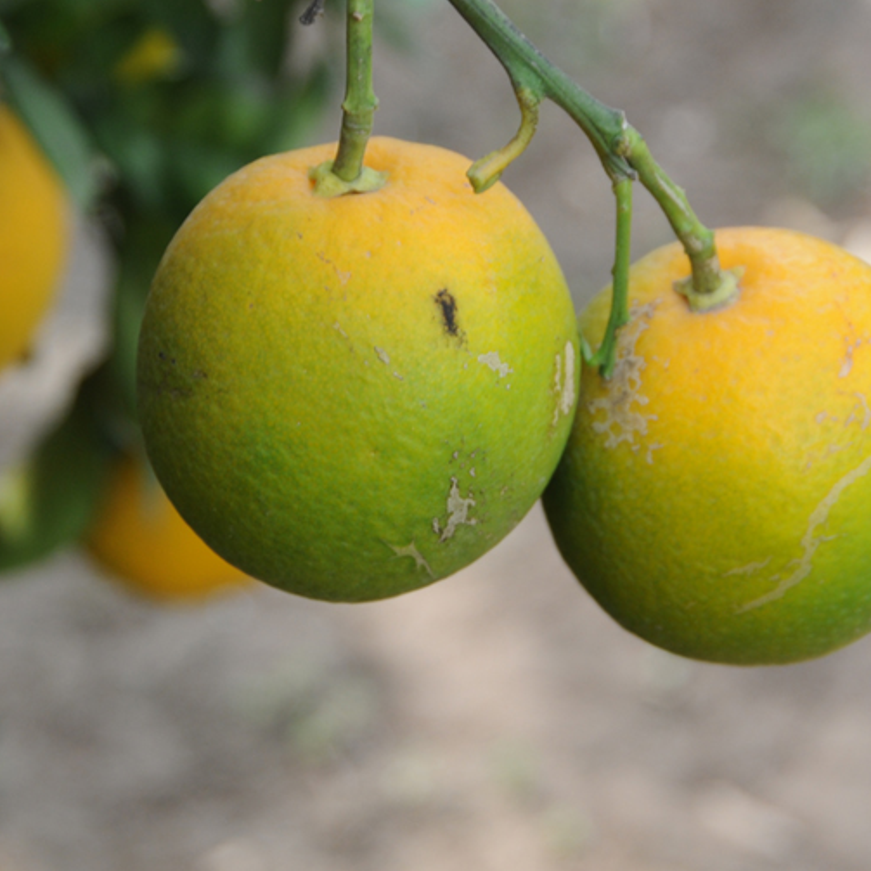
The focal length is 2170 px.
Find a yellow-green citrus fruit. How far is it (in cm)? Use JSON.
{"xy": [357, 371], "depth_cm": 34.6}
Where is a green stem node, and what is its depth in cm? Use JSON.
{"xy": [509, 148], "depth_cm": 35.0}
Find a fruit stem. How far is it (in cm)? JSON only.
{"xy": [357, 63], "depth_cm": 34.3}
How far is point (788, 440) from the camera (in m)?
0.368
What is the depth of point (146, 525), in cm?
68.8
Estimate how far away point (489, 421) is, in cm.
35.4
